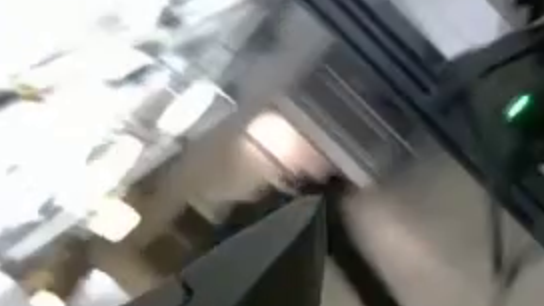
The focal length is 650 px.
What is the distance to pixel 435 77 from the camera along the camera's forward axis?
568mm

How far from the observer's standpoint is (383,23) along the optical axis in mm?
570

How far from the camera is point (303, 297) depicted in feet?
0.30

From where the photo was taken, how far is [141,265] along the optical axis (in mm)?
5712

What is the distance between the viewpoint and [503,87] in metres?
0.34

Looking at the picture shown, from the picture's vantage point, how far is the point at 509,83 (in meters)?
0.34

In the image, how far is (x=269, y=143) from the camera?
5692 millimetres

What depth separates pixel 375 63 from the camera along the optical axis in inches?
22.72

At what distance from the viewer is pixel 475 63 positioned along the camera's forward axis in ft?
1.18
